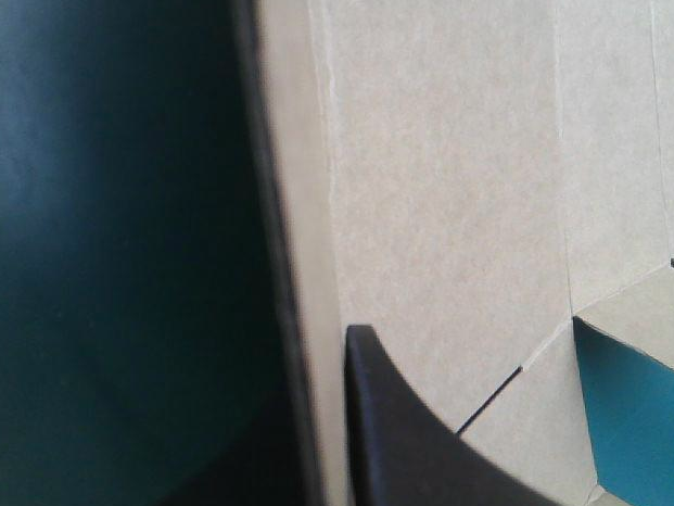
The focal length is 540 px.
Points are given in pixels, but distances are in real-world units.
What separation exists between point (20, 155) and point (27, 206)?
1.6cm

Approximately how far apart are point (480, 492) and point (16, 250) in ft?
0.522

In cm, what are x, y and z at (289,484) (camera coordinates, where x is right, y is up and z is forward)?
(-0.6, -2.7, 6.5)

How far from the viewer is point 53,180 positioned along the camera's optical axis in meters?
0.171

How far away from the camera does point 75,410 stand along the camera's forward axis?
180 millimetres

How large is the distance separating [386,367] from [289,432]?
25 millimetres

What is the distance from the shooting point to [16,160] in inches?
6.52

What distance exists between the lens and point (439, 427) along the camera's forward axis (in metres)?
0.079

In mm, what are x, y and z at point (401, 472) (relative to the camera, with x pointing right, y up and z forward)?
(8, -27, 67)

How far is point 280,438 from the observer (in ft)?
0.252

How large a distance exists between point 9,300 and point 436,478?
0.504 feet

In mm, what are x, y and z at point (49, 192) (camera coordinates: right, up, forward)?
(-91, 19, 170)

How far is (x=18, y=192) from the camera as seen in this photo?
167 mm

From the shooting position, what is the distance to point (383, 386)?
9.0 cm

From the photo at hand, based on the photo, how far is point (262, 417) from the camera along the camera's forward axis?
83mm

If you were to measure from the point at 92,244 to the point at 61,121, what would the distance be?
1.60 inches

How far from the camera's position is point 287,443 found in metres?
0.075
